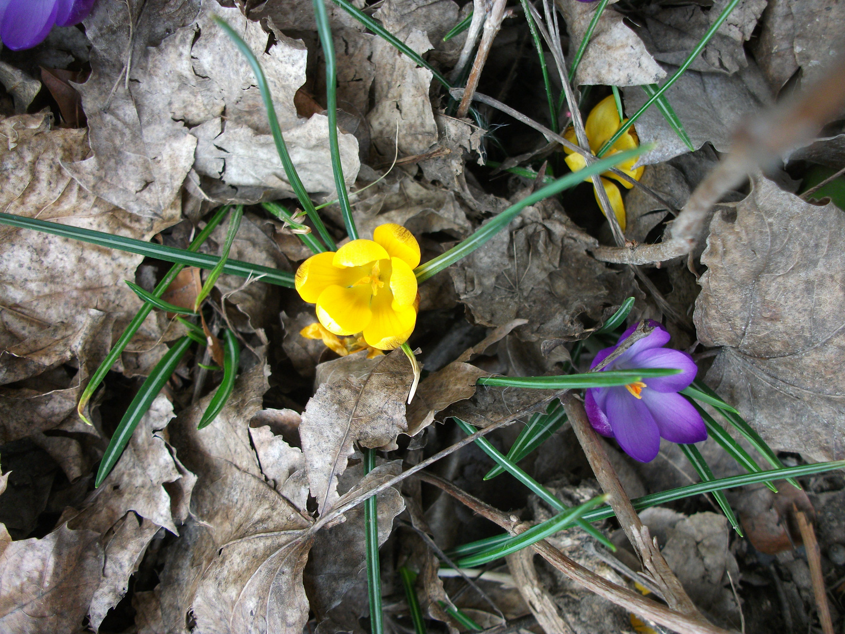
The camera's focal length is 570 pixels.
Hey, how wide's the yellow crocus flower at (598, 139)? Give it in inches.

Just about 1.0in.

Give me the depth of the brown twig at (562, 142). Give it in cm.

The depth is 18.1cm.

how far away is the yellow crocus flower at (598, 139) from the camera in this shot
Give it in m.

About 0.199m.

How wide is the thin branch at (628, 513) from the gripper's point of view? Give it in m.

It measures about 0.005m.

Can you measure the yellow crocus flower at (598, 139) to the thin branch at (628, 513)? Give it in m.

Best guess: 0.123m.

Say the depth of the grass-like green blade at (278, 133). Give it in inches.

Around 5.5in.

